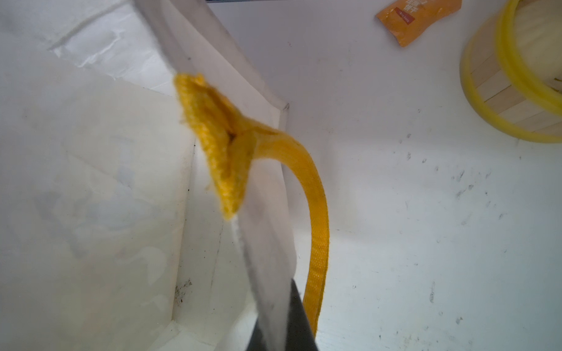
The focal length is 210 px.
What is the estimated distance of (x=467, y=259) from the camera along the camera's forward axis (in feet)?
0.785

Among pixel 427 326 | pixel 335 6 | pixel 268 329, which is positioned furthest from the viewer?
pixel 335 6

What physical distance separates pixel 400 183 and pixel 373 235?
6.9 centimetres

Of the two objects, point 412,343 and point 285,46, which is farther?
point 285,46

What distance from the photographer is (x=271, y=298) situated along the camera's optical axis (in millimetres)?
72

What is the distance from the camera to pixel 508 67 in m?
0.207

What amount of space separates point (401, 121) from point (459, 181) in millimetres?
95

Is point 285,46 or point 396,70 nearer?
point 396,70

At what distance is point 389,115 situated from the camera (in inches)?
10.88

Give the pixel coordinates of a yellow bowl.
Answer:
(527, 83)

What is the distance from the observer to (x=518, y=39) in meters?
0.206

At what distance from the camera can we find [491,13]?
27.1cm

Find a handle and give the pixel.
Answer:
(319,227)

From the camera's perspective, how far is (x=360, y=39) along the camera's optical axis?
298 mm

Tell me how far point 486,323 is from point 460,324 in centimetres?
2.5

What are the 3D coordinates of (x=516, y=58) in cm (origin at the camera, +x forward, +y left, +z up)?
(20.2, -23.0, 10.7)

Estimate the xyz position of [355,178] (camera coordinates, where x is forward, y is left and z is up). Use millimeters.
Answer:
(273, -97, -3)

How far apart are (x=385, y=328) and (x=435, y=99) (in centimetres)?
27.0

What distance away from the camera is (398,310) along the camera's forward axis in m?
0.244
